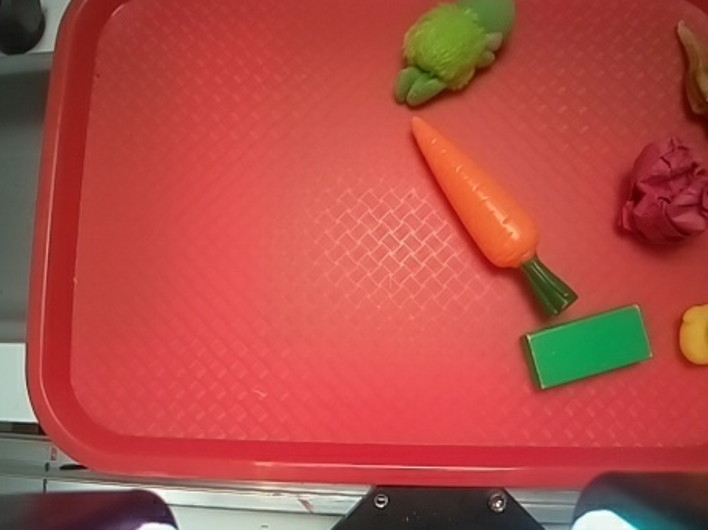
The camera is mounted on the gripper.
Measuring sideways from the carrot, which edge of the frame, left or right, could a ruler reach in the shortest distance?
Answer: right
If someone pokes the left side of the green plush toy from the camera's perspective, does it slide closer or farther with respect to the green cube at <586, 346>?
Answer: closer
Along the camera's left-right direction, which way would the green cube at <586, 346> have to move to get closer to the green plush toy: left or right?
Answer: left
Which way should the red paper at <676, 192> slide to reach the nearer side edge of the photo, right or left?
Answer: right
